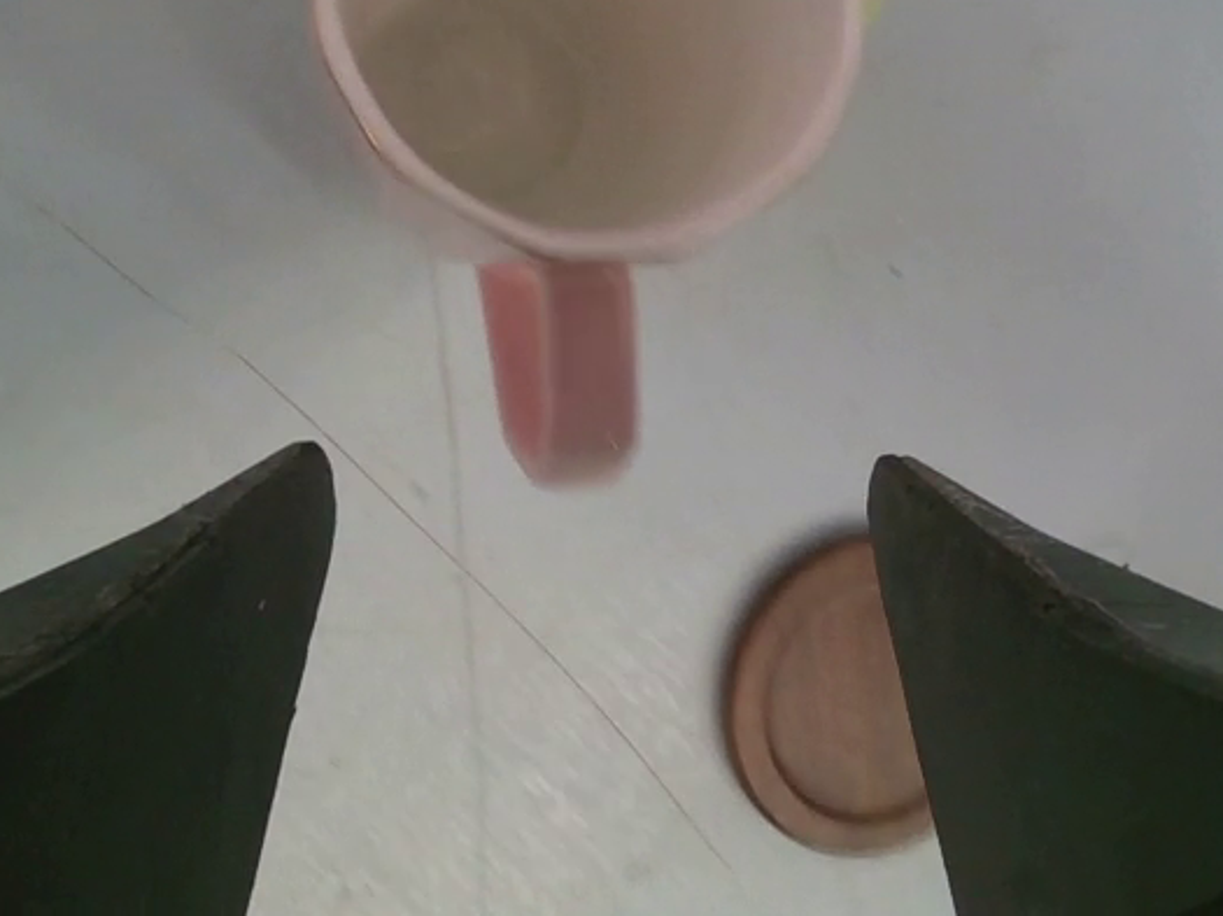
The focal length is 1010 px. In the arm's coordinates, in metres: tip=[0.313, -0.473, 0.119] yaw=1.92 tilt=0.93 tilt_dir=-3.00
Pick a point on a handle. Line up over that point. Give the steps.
Handle: at (557, 369)
Where the gripper would land: (573, 471)
Gap right in the picture ~ -0.005 m
Gap up in the picture ~ 0.017 m
Picture right, in the arm's axes = (cos(yaw), sin(yaw)) = (cos(1.92), sin(1.92)) = (-0.342, 0.940)
Picture up, in the arm's axes = (-sin(yaw), cos(yaw)) = (-0.940, -0.342)
Move = gap right * picture right + gap up * picture up = -0.005 * (-0.342, 0.940) + 0.017 * (-0.940, -0.342) = (-0.014, -0.011) m
Target = tip + move = (0.313, -0.473) + (-0.014, -0.011) = (0.299, -0.484) m
Length of the move = sqrt((-0.014)**2 + (-0.011)**2) = 0.018 m
Lined up to begin with (within 0.02 m)? 0.018 < 0.02, so yes
